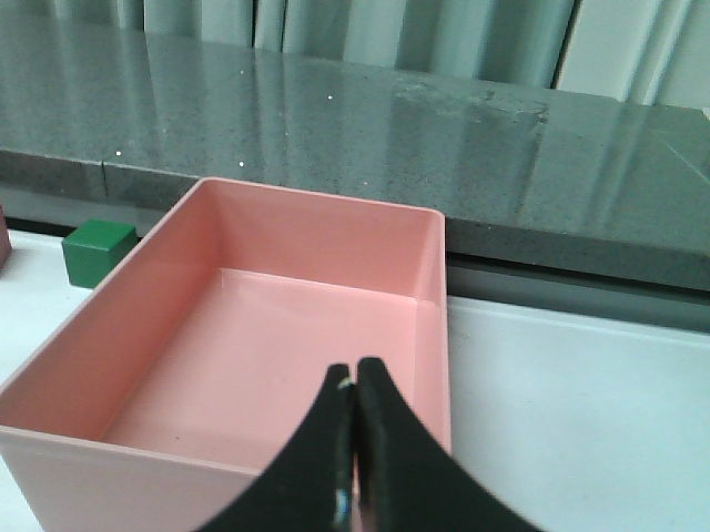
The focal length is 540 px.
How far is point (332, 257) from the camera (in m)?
0.554
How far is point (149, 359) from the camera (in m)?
0.446
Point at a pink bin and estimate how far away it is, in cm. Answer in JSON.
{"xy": [175, 382], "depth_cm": 43.3}
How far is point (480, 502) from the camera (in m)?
0.066
